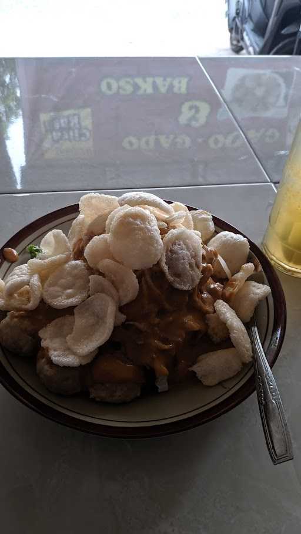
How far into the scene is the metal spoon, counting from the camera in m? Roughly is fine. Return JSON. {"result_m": 0.52}
